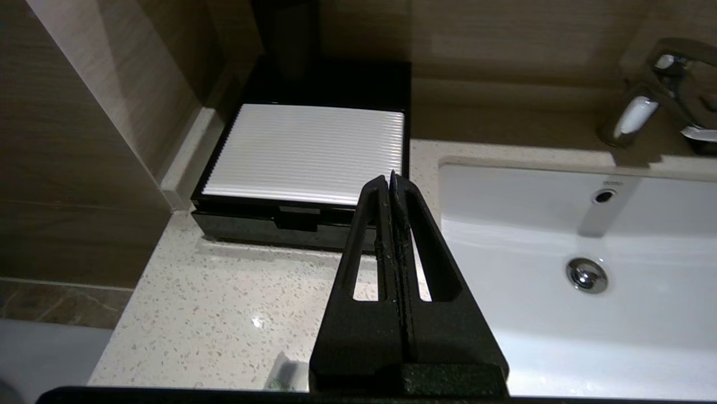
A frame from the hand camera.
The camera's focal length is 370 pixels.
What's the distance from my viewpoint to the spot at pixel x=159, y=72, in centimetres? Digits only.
38
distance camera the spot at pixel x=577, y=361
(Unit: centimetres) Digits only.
46
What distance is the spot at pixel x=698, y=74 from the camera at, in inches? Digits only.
16
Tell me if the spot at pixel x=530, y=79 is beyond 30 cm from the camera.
Yes
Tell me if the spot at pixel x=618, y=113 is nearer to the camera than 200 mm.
No
